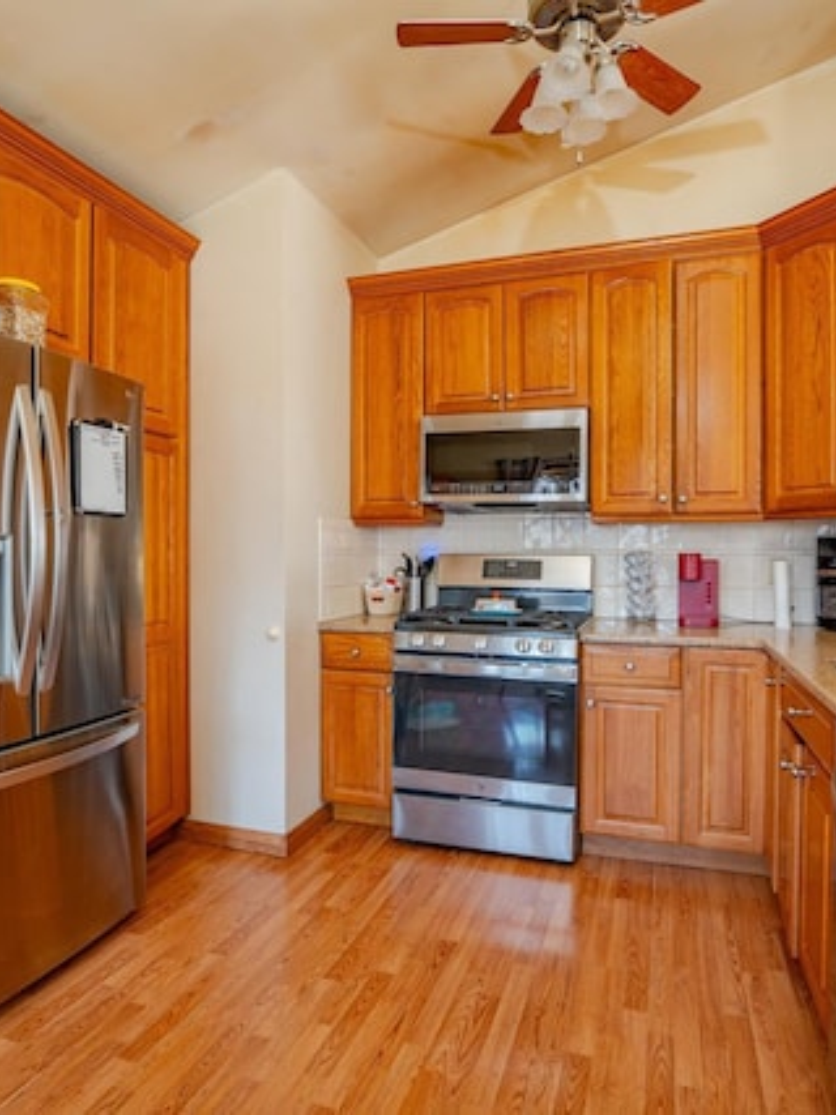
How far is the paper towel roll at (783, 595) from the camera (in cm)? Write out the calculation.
Opposite edges: (781, 560), (783, 630)
True span ≈ 28.6 cm
Apparent span = sqrt((783 - 781)^2 + (630 - 560)^2) = 70 px
Focal length ≈ 710 px
Depth = focal length * true span / apparent span = 710 * 28.6 / 70 = 290.1 cm
